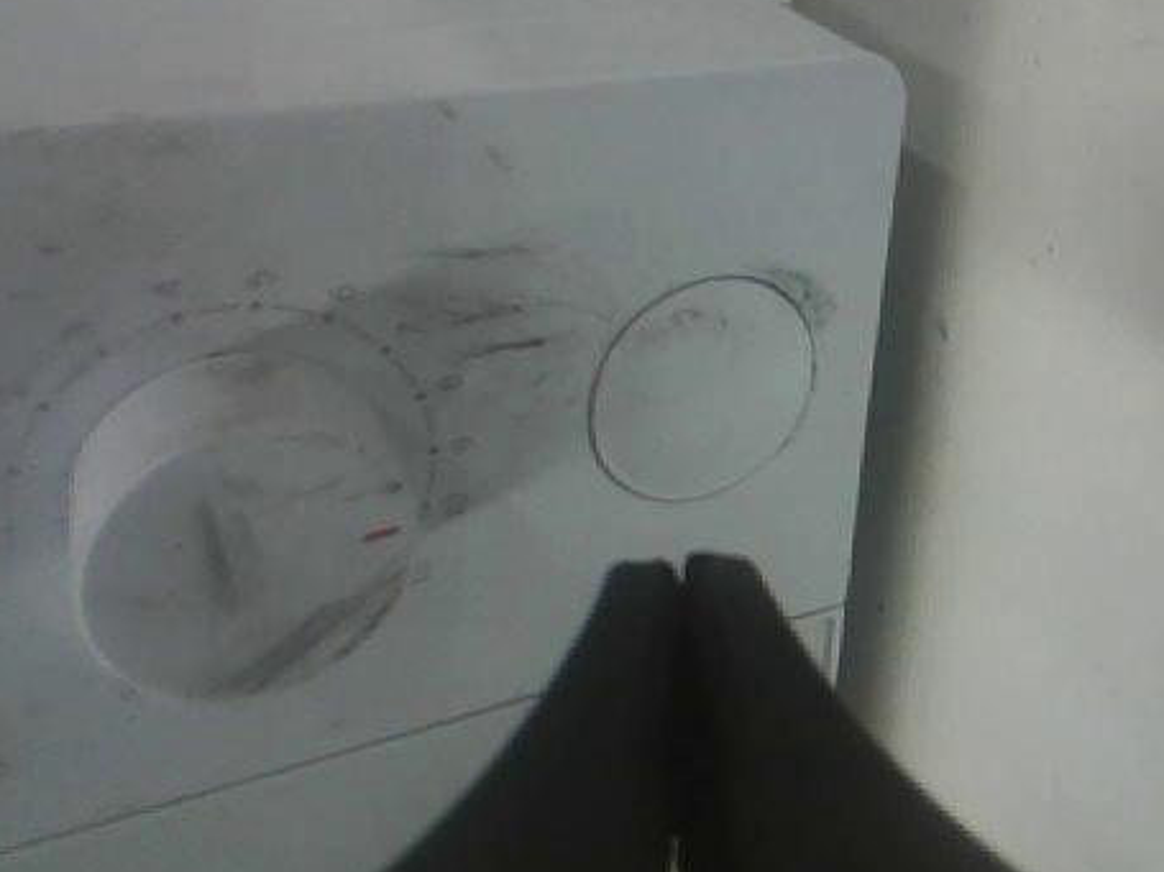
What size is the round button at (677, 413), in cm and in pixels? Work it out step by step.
Real size ≈ 3.5 cm
Opposite edges: (613, 478), (789, 302)
Apparent size = √((789 − 613)² + (478 − 302)²) = 249 px
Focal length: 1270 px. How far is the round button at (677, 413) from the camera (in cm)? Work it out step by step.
Depth = focal length × real size ÷ apparent size = 1270 × 3.5 ÷ 249 = 17.9 cm
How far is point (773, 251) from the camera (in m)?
0.174
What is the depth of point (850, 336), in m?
0.186
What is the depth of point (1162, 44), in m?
0.153
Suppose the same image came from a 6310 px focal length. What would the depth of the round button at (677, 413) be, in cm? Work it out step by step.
Depth = focal length × real size ÷ apparent size = 6310 × 3.5 ÷ 249 = 88.7 cm
